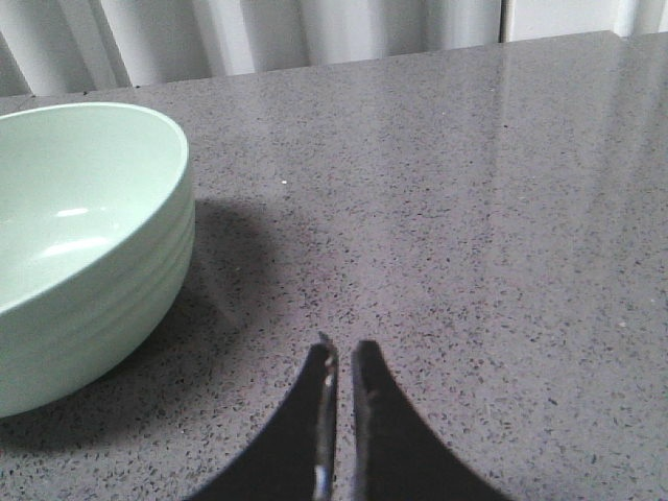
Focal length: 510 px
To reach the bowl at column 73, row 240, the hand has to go left.
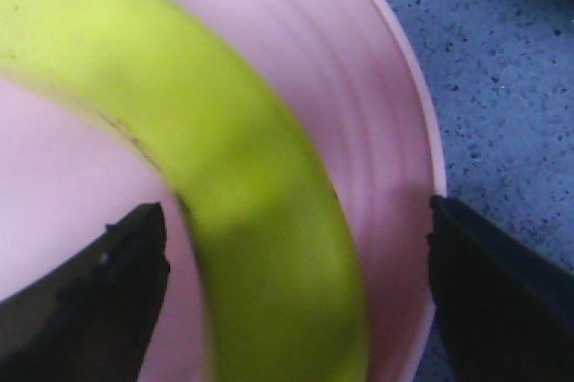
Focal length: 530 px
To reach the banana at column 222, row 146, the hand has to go left.
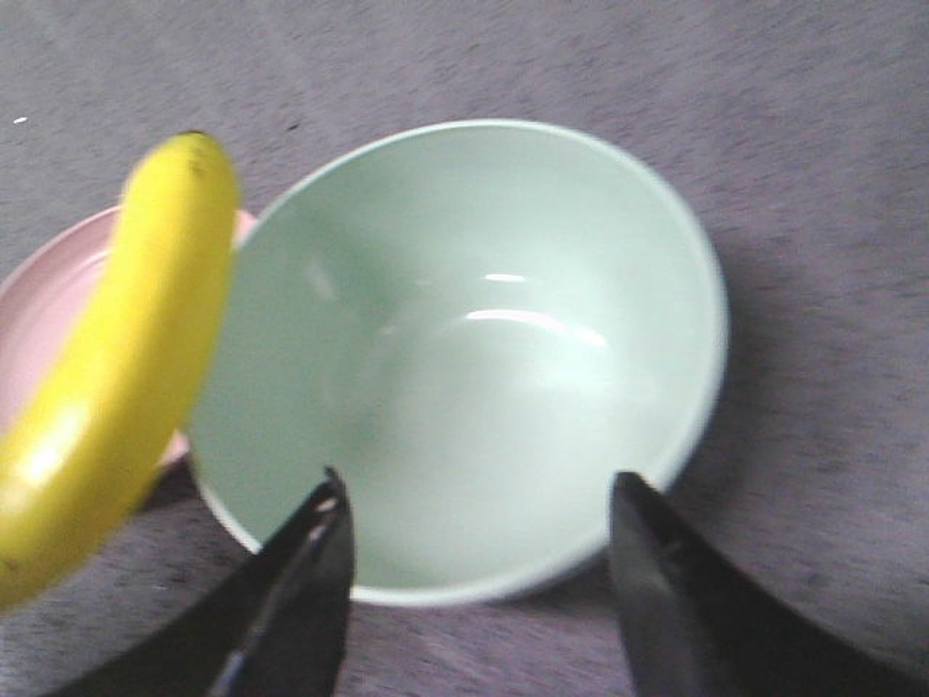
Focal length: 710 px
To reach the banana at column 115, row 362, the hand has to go left.
